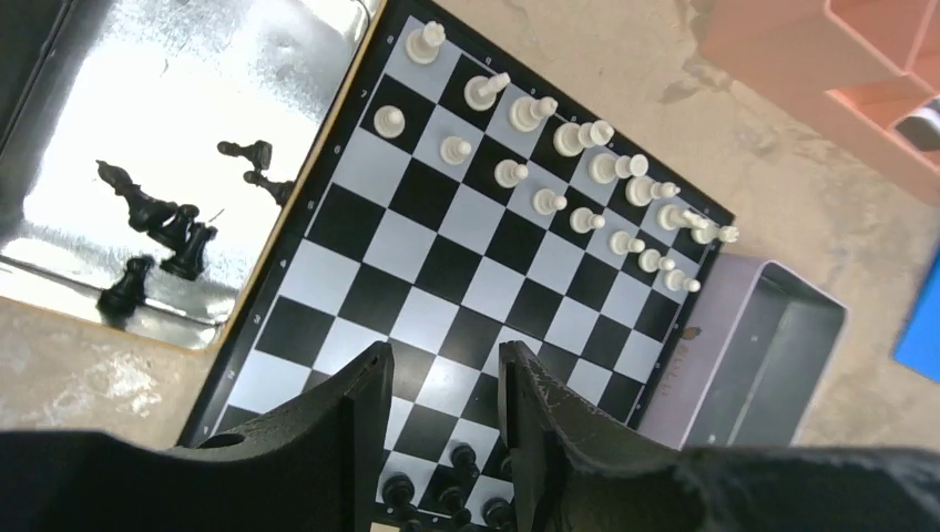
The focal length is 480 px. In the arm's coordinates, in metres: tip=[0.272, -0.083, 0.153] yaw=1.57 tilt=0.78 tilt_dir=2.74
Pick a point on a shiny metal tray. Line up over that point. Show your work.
Shiny metal tray: at (155, 100)
Where the gripper would land: (378, 289)
Offset right in the image ≈ -0.102 m
Offset up in the image ≈ 0.095 m
Image right, in the arm's axes = (cos(yaw), sin(yaw)) = (cos(1.57), sin(1.57)) = (0.001, 1.000)
Image up, in the arm's axes = (-sin(yaw), cos(yaw)) = (-1.000, 0.001)
Move = offset right × image right + offset up × image up = -0.102 × (0.001, 1.000) + 0.095 × (-1.000, 0.001) = (-0.095, -0.102) m
Goal = tip + move = (0.272, -0.083) + (-0.095, -0.102) = (0.177, -0.185) m
Distance to move = √((-0.095)² + (-0.102)²) = 0.139 m
Lined up already (within 0.02 m)? 0.139 ≥ 0.02, so no
